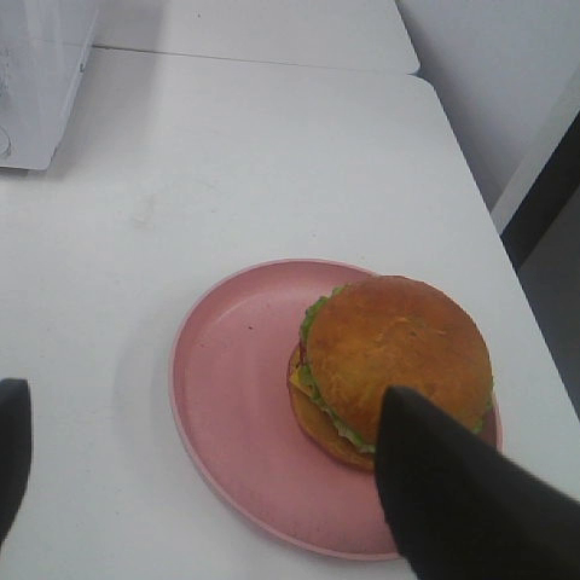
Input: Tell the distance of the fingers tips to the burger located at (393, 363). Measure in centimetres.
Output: 20.9 centimetres
